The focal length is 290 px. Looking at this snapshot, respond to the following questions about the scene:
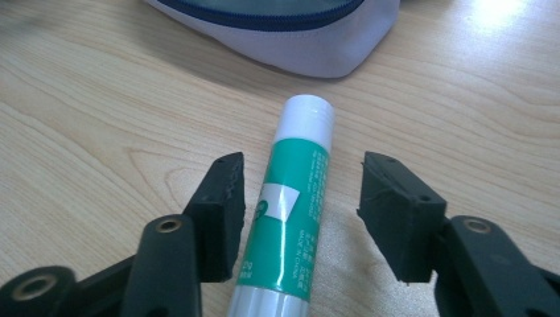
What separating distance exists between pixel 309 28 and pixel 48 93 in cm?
17.4

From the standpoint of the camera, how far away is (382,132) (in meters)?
0.146

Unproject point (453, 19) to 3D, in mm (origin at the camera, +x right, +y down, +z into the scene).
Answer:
(122, -98, 198)

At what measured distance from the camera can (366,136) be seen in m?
0.145

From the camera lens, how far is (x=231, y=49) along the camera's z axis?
19.7 cm

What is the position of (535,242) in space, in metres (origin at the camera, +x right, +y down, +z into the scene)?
(0.099, 0.032, 0.110)

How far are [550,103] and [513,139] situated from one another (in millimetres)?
36

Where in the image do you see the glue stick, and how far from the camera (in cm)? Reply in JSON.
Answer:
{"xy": [291, 204], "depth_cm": 9.7}

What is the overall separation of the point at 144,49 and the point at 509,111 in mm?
231

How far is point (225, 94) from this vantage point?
172 mm

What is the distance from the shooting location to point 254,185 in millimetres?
134

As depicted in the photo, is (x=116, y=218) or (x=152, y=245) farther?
(x=116, y=218)

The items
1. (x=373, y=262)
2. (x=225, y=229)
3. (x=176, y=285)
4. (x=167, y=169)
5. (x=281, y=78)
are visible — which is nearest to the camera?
(x=176, y=285)

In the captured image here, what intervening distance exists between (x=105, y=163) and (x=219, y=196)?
0.355 feet

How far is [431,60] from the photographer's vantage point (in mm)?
175

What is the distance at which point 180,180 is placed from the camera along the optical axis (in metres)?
0.140

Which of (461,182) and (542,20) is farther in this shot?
(542,20)

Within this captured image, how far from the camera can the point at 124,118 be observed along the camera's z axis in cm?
16.7
